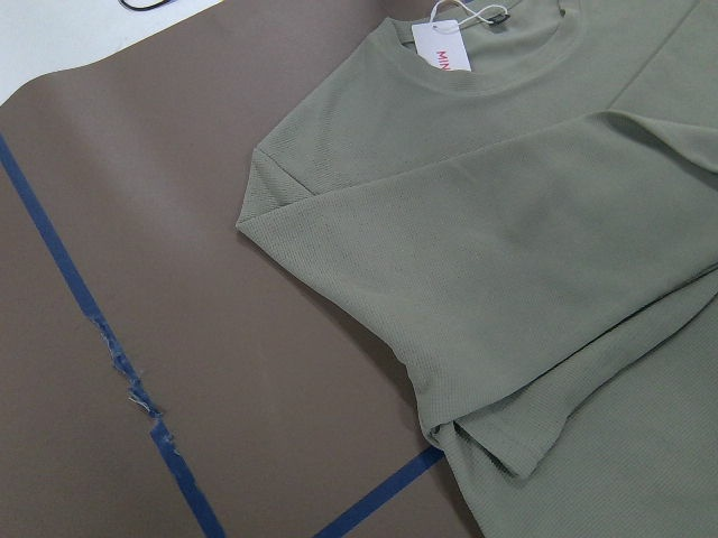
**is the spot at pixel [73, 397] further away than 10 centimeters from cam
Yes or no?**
Yes.

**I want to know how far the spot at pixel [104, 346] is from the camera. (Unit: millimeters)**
Roughly 343 millimeters.

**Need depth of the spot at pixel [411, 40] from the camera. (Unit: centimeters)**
Roughly 44.3 centimeters.

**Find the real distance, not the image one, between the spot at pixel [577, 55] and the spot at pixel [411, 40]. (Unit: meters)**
Roughly 0.141 meters.

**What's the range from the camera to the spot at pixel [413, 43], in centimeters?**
Roughly 44.3 centimeters.

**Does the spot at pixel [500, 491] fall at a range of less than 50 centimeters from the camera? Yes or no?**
Yes.

